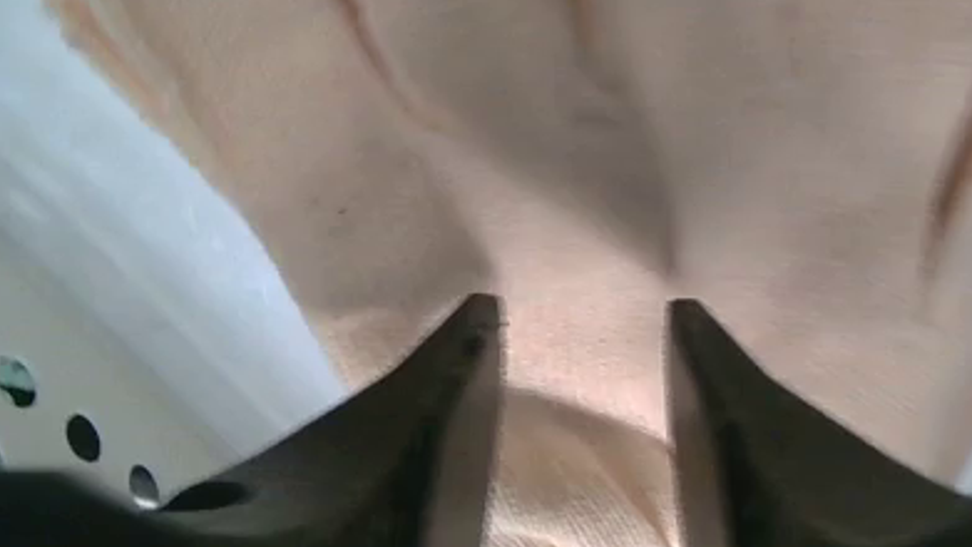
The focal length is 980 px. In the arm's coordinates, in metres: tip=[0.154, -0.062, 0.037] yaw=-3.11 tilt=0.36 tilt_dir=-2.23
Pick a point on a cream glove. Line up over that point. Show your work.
Cream glove: pixel (657, 13)
Spot straight below the gripper: (580, 309)
Gap right in the image ≈ 0.012 m
Gap up in the image ≈ 0.046 m
Image right, in the arm's axes = (cos(yaw), sin(yaw)) = (cos(-3.11), sin(-3.11)) = (-1.000, -0.032)
Image up, in the arm's axes = (-sin(yaw), cos(yaw)) = (0.032, -1.000)
Move = gap right × image right + gap up × image up = 0.012 × (-1.000, -0.032) + 0.046 × (0.032, -1.000) = (-0.011, -0.046) m
New position = tip + move = (0.154, -0.062) + (-0.011, -0.046) = (0.143, -0.108) m
Distance to move = √((-0.011)² + (-0.046)²) = 0.047 m
Lined up before moving (within 0.02 m)? 0.047 ≥ 0.02, so no
